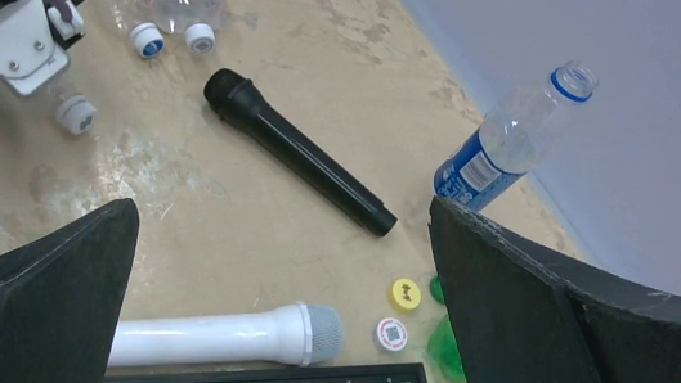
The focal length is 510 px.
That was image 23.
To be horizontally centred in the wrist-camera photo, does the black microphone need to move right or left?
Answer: Right.
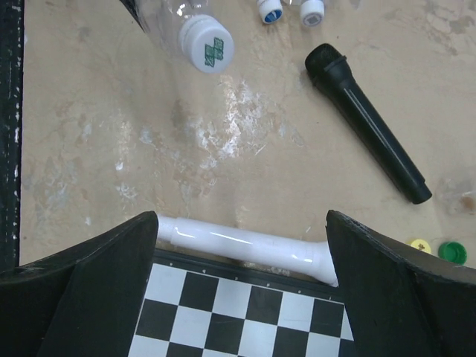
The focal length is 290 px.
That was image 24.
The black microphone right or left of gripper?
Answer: Right.
